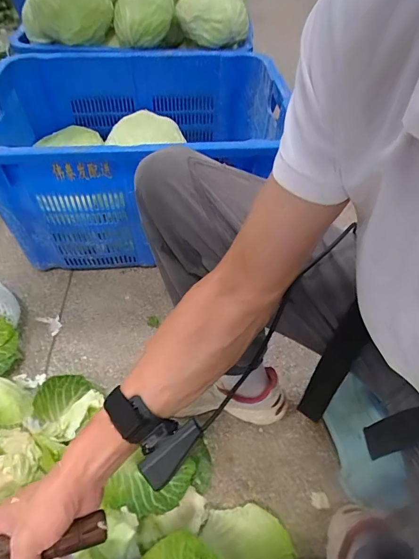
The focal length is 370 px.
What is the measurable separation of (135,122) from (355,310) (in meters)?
0.776

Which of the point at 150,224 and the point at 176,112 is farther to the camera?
the point at 176,112

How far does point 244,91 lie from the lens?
1006 mm

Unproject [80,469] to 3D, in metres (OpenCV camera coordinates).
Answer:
(-0.121, 0.177, 0.345)

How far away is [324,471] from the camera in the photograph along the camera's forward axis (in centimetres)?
66.0

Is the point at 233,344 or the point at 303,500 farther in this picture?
the point at 303,500

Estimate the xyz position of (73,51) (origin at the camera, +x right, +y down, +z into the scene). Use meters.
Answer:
(-0.343, -0.575, 0.925)

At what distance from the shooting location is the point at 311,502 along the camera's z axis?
2.068ft

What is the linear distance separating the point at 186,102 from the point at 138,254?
0.467 meters

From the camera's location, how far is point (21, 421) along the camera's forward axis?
647mm

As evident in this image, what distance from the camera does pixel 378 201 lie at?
10.30 inches

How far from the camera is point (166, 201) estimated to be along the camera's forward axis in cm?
41.8

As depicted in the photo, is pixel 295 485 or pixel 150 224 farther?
pixel 295 485

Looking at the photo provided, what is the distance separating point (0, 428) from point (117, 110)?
2.713 ft

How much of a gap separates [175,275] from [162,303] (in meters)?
0.399

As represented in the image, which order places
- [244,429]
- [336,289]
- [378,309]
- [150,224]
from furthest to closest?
[244,429], [150,224], [336,289], [378,309]

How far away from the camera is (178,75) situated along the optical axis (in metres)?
0.997

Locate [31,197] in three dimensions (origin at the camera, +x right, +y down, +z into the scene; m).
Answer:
(-0.357, -0.165, 0.737)

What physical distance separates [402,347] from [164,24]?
0.984m

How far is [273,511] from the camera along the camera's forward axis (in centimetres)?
62.1

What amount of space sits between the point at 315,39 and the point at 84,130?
0.855 m

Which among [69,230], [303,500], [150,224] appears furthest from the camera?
[69,230]

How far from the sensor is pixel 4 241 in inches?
38.98
